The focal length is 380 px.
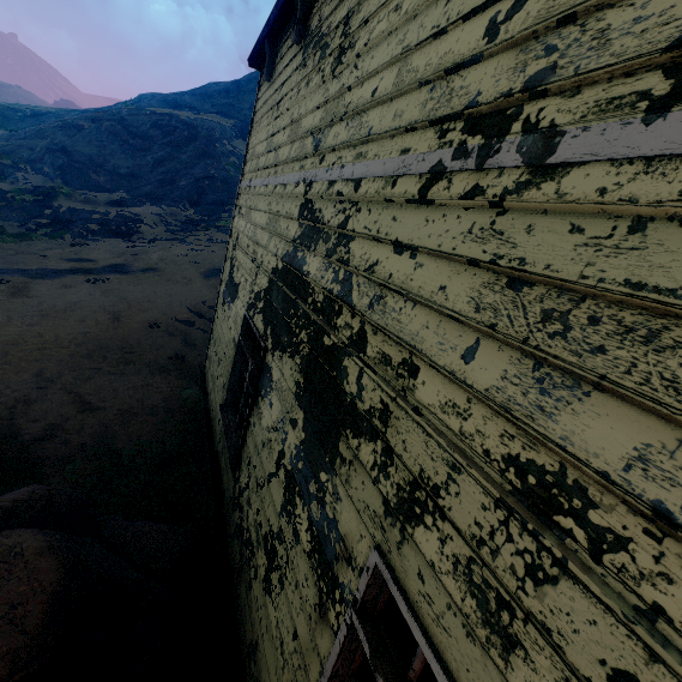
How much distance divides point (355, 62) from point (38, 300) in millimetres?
12685

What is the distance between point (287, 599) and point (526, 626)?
199 centimetres

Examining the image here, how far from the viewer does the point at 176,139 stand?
3006 centimetres

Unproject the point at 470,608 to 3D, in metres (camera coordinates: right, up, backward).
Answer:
(0.42, -0.86, -1.20)

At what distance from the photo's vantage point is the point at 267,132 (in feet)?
18.8

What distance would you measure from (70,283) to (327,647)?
15.1 metres

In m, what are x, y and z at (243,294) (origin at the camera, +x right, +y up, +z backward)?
(-1.41, 0.67, -5.58)

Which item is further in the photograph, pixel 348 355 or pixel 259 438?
pixel 259 438

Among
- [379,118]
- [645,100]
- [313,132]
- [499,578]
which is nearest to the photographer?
[645,100]

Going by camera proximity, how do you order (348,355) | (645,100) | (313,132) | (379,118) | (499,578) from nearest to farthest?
(645,100)
(499,578)
(348,355)
(379,118)
(313,132)

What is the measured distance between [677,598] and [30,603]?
3620mm

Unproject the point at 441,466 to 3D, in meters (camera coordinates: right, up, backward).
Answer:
(0.38, -0.47, -1.42)

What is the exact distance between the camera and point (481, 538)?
1.21m

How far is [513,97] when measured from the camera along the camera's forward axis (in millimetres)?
1413

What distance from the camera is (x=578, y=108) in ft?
3.87

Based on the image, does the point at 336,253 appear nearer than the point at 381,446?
No

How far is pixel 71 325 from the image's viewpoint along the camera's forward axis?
1081 centimetres

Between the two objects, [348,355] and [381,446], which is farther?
[348,355]

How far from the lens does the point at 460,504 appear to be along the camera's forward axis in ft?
4.29

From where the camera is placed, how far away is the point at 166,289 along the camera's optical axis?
14363 millimetres

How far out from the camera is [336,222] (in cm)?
276

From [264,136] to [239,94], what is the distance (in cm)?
4447

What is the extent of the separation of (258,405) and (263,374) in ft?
1.07
